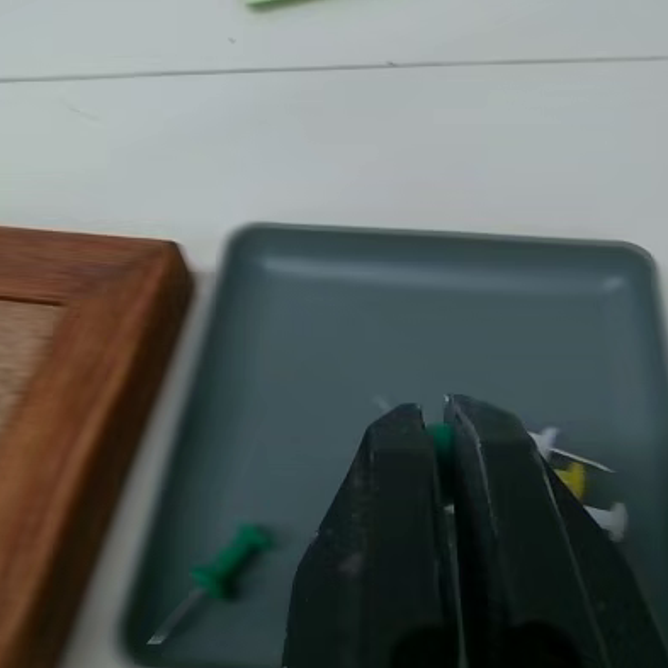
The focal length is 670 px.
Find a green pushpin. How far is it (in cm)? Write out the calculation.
Pixel: (215, 578)
Endpoints: (151, 636), (265, 534)
Size in pixels = √((265 - 151)² + (636 - 534)²) = 153 px
Physical size ≈ 2.7 cm
Distance from the camera = focal length · physical size / size in pixels = 670 · 2.7 / 153 = 11.8 cm
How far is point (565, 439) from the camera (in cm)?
14.8
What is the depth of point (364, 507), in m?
0.070
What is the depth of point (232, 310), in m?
0.160
